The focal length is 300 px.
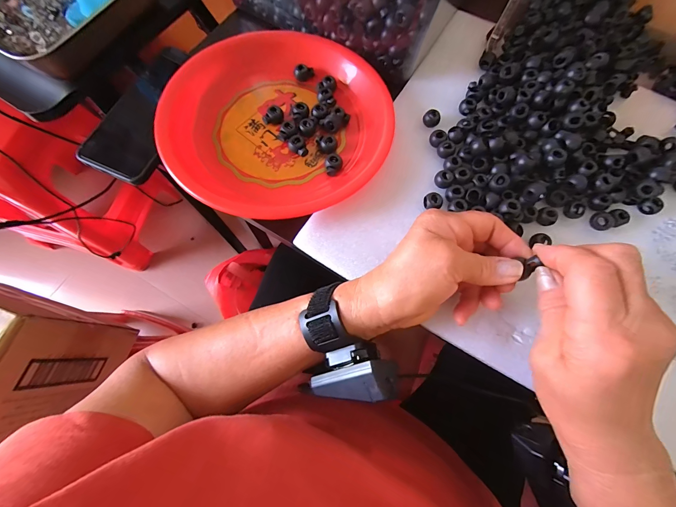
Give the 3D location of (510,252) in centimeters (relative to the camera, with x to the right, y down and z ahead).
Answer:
(13.2, -0.1, 23.3)

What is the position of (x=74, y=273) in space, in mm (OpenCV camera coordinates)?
(-967, 74, 1113)

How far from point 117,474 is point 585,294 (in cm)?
27.6

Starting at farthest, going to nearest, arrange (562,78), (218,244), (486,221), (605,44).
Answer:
(218,244)
(605,44)
(562,78)
(486,221)

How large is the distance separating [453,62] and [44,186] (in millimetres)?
904

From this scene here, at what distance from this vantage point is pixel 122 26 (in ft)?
1.17

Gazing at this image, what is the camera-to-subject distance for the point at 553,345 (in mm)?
182

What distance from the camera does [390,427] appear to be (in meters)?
0.33

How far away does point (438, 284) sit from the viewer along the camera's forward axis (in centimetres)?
20.9

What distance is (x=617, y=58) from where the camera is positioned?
1.081 ft

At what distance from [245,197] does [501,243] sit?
225 mm

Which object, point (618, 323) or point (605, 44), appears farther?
point (605, 44)

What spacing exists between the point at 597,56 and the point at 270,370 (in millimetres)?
460

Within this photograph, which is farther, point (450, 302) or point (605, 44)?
point (605, 44)

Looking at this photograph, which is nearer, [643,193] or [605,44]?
[643,193]

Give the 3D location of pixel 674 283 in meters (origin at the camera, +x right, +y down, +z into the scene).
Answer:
(0.310, 0.027, 0.280)

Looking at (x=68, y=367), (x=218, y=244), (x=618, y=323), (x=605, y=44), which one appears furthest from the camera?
(x=218, y=244)

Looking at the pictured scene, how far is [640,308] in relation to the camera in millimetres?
163

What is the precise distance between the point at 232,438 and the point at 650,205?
0.42 metres

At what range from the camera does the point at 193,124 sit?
318 mm

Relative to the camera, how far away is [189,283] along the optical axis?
1.11 m

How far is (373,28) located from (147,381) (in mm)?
396

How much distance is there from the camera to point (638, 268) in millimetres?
175
